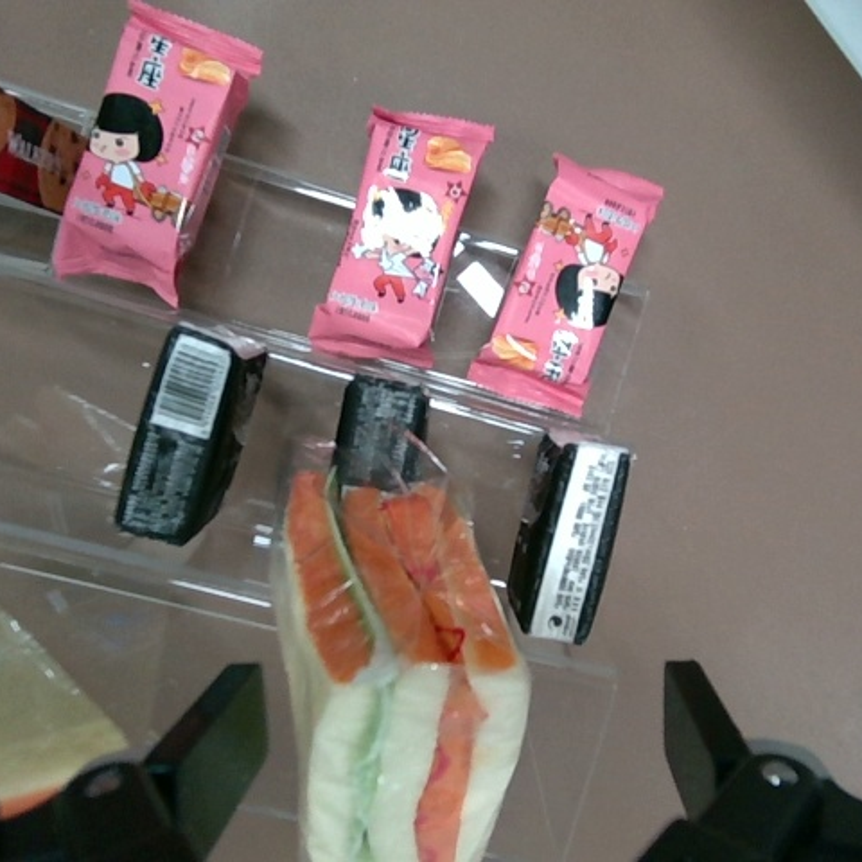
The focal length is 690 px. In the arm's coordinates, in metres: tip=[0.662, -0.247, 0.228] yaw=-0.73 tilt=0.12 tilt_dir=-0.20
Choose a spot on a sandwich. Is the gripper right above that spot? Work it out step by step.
Sandwich: pixel (403, 674)
Going straight down, the gripper lands at: (470, 669)
Offset right in the image ≈ -0.014 m
Offset up in the image ≈ 0.006 m
Image right, in the arm's axes = (cos(yaw), sin(yaw)) = (cos(-0.73), sin(-0.73)) = (0.745, -0.667)
Image up, in the arm's axes = (-sin(yaw), cos(yaw)) = (0.667, 0.745)
Move = offset right × image right + offset up × image up = -0.014 × (0.745, -0.667) + 0.006 × (0.667, 0.745) = (-0.006, 0.014) m
Target = tip + move = (0.662, -0.247) + (-0.006, 0.014) = (0.656, -0.233) m
Length of the move = √((-0.006)² + 0.014²) = 0.015 m
Lined up (within 0.02 m)? 0.015 < 0.02, so yes
